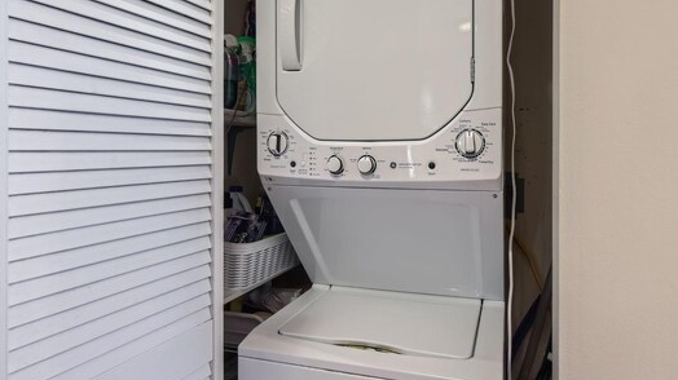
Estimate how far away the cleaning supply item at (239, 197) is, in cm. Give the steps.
Opposite edges: (233, 185), (247, 212)
Physical span ≈ 12.3 cm
Span in pixels = √((247 - 233)² + (212 - 185)²) = 30 px
Focal length ≈ 480 px
Distance from the camera = focal length × physical span / span in pixels = 480 × 12.3 / 30 = 196.8 cm
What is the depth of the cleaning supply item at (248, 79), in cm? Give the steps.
Opposite edges: (246, 36), (249, 113)
Physical span ≈ 29.6 cm
Span in pixels = √((249 - 246)² + (113 - 36)²) = 77 px
Distance from the camera = focal length × physical span / span in pixels = 480 × 29.6 / 77 = 184.5 cm
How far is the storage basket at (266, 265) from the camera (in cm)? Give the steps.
Opposite edges: (224, 274), (299, 262)
Physical span ≈ 27.4 cm
Span in pixels = √((299 - 224)² + (274 - 262)²) = 76 px
Distance from the camera = focal length × physical span / span in pixels = 480 × 27.4 / 76 = 173.1 cm
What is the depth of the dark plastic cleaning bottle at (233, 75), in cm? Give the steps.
Opposite edges: (232, 34), (232, 108)
Physical span ≈ 27.2 cm
Span in pixels = 108 - 34 = 74 px
Distance from the camera = focal length × physical span / span in pixels = 480 × 27.2 / 74 = 176.4 cm
